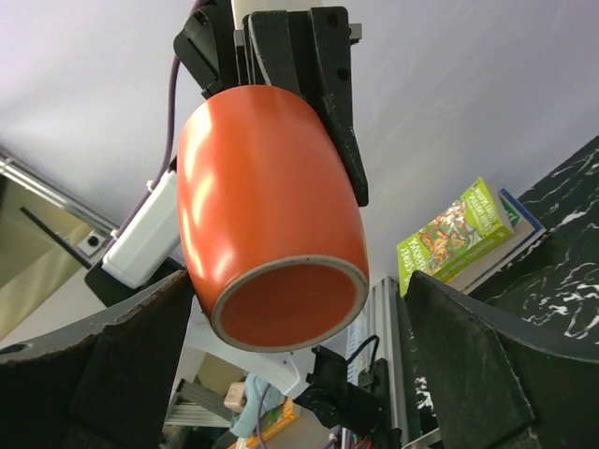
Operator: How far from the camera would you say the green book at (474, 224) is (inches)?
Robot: Around 21.2 inches
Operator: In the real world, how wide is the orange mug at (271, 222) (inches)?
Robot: Around 2.6 inches
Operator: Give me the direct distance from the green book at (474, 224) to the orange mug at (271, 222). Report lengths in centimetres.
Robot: Around 49.8 centimetres
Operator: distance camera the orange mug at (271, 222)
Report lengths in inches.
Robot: Around 4.6 inches
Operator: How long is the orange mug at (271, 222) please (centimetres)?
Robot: Around 11.7 centimetres
